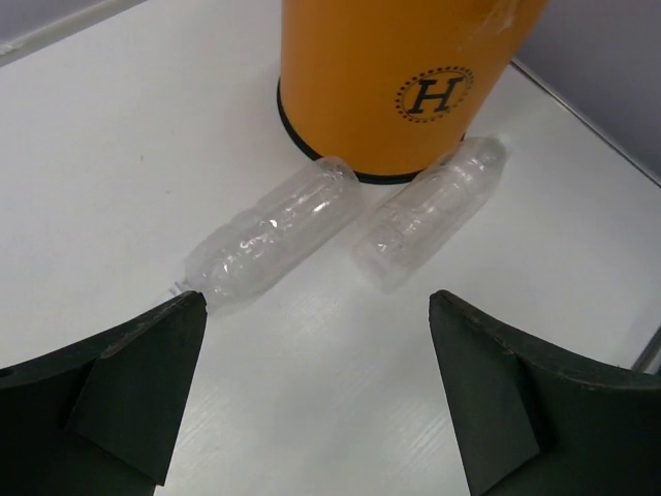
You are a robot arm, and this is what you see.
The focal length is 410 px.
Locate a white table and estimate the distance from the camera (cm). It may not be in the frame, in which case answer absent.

103,154, 42.0 cm

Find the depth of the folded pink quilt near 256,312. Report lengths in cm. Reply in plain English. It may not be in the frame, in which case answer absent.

absent

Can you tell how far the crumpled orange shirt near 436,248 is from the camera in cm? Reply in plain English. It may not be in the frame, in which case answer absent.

absent

